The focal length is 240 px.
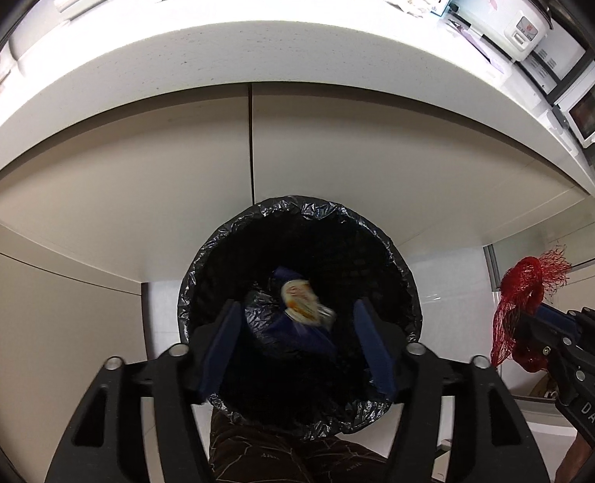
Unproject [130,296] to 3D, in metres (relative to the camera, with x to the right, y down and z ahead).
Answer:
(-0.529, 0.170, 0.605)

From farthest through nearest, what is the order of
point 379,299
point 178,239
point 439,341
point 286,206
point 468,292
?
point 468,292 → point 439,341 → point 178,239 → point 379,299 → point 286,206

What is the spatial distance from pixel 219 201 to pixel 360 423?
30.4 cm

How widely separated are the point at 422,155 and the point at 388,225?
221mm

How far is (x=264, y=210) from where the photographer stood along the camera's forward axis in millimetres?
263

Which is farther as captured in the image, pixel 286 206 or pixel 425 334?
pixel 425 334

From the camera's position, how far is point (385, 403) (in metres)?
0.211

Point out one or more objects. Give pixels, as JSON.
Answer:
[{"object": "blue snack wrapper", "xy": [299, 302]}, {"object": "black bag", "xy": [391, 241]}, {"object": "dark trouser leg", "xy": [283, 461]}, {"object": "bunched red mesh net bag", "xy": [524, 279]}, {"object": "rice cooker", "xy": [508, 24]}]

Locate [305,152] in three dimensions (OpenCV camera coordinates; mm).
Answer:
(7, -78, 199)

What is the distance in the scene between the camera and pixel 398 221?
40.6 cm

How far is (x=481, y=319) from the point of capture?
947 mm

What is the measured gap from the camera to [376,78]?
0.104 metres

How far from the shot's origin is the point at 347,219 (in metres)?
0.282

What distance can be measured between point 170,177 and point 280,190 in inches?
4.68

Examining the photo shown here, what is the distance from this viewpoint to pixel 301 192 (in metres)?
0.269

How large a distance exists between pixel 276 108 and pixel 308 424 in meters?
0.300

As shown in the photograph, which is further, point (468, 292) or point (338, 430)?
point (468, 292)

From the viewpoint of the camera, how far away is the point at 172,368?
61 mm
